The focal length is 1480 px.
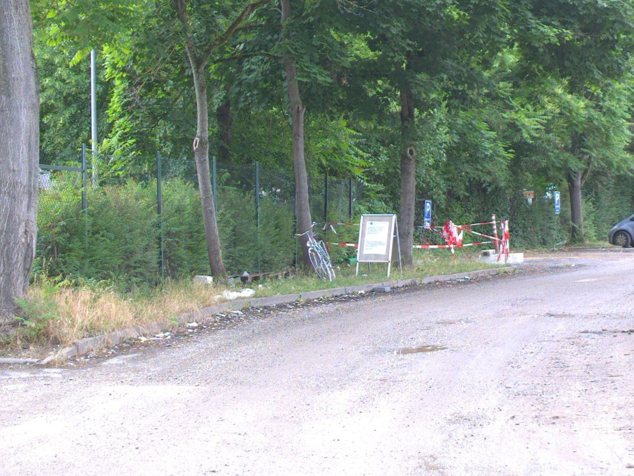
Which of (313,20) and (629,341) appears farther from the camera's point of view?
(313,20)

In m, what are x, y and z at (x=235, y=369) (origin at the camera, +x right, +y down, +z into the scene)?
(-0.74, 1.19, 13.49)

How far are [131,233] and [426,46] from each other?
33.3 ft

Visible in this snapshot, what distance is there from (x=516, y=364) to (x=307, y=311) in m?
6.21

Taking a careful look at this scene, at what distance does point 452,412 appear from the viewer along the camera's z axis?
1083cm

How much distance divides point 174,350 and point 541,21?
14139mm

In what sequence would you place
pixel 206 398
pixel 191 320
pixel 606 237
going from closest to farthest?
pixel 206 398 → pixel 191 320 → pixel 606 237

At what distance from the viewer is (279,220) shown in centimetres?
2697

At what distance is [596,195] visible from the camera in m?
57.4

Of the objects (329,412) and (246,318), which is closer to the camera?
(329,412)

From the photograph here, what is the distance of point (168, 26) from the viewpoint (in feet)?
69.4

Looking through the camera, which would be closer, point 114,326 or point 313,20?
point 114,326

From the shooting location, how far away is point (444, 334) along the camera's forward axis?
16.4m

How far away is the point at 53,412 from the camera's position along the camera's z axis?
11.0 m

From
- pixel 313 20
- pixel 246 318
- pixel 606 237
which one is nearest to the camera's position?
pixel 246 318

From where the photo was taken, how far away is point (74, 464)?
8.78 meters

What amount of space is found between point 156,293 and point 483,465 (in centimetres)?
979

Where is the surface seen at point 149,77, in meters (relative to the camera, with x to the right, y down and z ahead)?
(-2.75, -2.62, 24.33)

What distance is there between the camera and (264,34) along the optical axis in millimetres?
24493

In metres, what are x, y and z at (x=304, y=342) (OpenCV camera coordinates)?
(-0.14, 1.10, 15.75)

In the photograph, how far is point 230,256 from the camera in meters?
20.9

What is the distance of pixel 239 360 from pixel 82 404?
3091 millimetres

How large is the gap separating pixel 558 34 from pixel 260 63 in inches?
215
